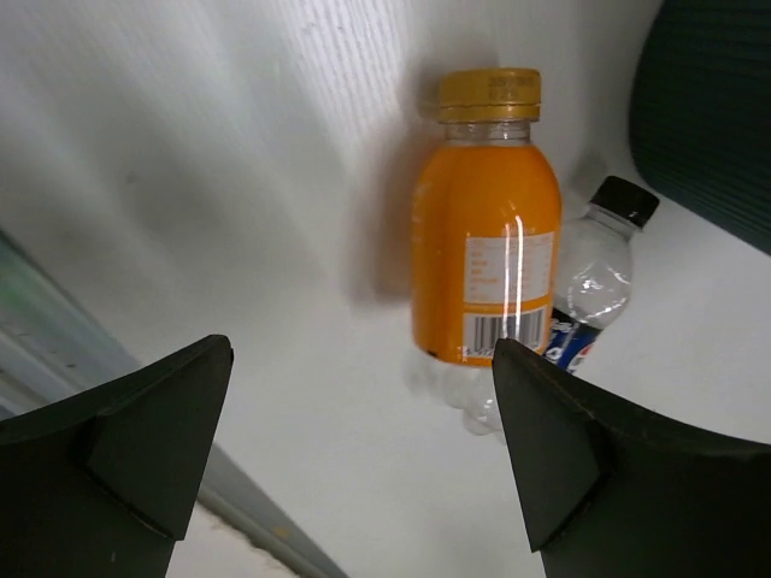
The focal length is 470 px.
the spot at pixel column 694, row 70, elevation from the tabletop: 31 mm.
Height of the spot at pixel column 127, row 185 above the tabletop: 0 mm.
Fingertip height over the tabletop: 80 mm.
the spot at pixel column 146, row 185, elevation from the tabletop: 0 mm.
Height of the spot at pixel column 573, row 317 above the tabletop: 52 mm.
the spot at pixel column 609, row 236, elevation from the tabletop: 35 mm.
